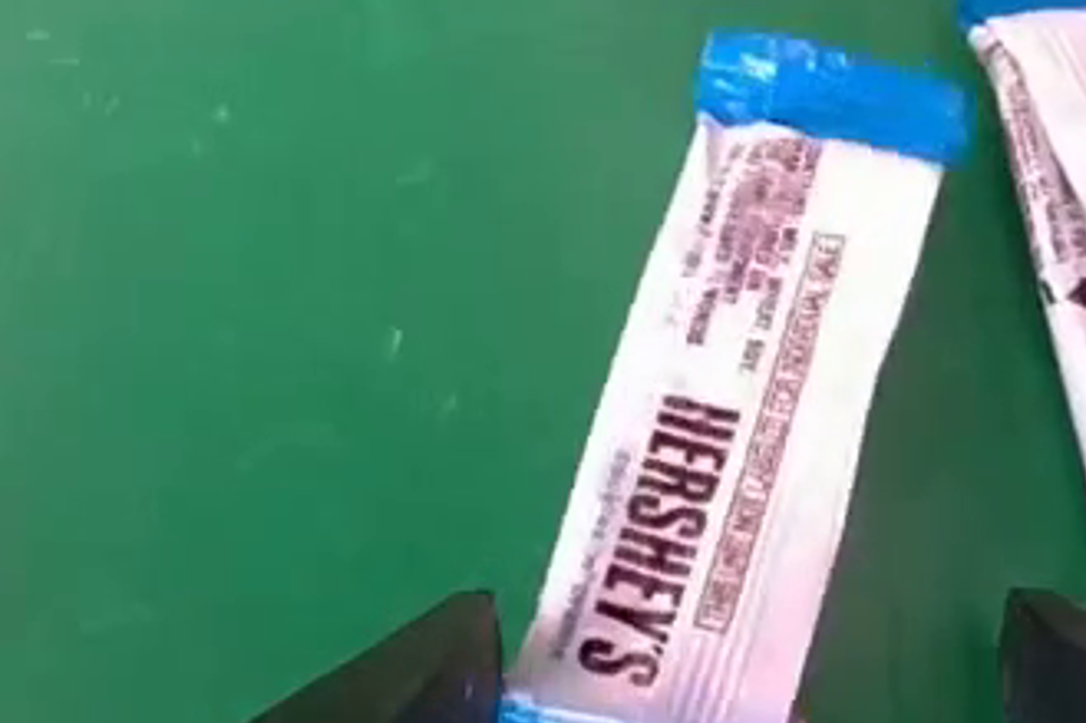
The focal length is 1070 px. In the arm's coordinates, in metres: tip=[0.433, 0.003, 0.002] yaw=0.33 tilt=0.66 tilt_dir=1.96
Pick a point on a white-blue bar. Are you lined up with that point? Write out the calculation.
White-blue bar: at (711, 500)
Where the gripper would land, going straight down: (765, 644)
Error right in the image ~ -0.006 m
Error up in the image ~ 0.015 m
Image right, in the arm's axes = (cos(yaw), sin(yaw)) = (cos(0.33), sin(0.33)) = (0.946, 0.324)
Image up, in the arm's axes = (-sin(yaw), cos(yaw)) = (-0.324, 0.946)
Move = error right * image right + error up * image up = -0.006 * (0.946, 0.324) + 0.015 * (-0.324, 0.946) = (-0.011, 0.012) m
Target = tip + move = (0.433, 0.003) + (-0.011, 0.012) = (0.422, 0.015) m
Distance to move = sqrt((-0.011)**2 + 0.012**2) = 0.016 m
Lined up (within 0.02 m)? 0.016 < 0.02, so yes
